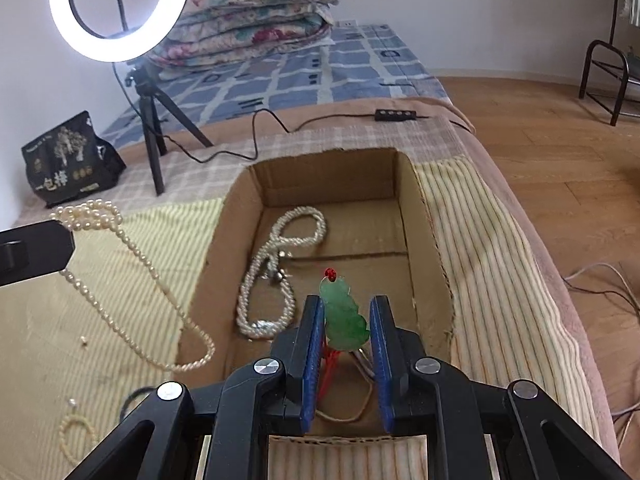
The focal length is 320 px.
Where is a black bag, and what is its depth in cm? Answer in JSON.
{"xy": [77, 150], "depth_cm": 40.9}
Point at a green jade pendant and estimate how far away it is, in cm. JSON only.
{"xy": [345, 328], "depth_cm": 11.5}
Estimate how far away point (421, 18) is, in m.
1.31
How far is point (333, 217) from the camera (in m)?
0.33
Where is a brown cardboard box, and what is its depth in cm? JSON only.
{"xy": [380, 244], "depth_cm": 29.5}
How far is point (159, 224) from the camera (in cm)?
35.8
